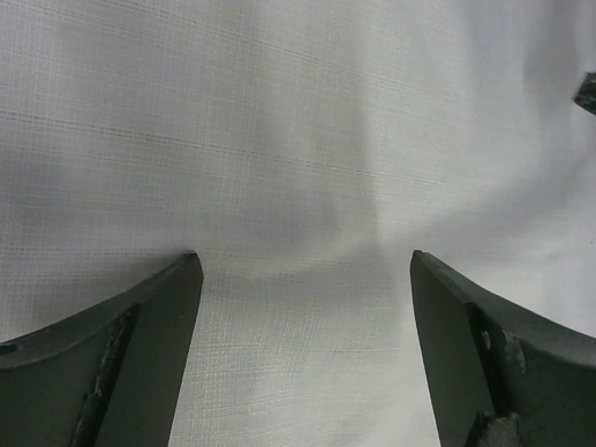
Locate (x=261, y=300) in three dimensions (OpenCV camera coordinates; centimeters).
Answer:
(-1.4, 2.8, 16.9)

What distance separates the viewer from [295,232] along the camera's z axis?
0.560 feet

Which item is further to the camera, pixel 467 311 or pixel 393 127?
pixel 393 127

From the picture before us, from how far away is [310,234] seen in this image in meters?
0.17

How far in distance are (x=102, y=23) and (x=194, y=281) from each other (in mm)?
81

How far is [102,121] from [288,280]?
0.09 metres

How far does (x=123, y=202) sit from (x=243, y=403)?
0.09 m

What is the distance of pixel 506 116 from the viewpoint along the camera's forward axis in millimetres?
215

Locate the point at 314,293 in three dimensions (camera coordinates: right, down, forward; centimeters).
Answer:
(0.6, 2.7, 17.9)

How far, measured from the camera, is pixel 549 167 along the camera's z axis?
238 millimetres

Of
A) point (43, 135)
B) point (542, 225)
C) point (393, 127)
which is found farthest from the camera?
point (542, 225)

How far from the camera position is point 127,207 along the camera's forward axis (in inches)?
5.57

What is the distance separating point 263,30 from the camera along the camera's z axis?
0.15 meters

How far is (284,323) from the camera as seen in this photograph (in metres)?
0.17

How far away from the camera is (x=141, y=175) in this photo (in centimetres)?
14.2

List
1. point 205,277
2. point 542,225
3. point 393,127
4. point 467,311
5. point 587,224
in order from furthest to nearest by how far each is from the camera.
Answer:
point 587,224 > point 542,225 > point 393,127 > point 205,277 > point 467,311

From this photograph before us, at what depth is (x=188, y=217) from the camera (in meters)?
0.15

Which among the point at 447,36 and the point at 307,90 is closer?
the point at 307,90

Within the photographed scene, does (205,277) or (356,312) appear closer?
(205,277)

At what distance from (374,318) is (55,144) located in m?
0.14

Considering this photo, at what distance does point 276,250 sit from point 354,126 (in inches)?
2.26

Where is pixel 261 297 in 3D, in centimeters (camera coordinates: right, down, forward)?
(-1.4, 2.7, 16.8)

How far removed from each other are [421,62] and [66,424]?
0.575 feet
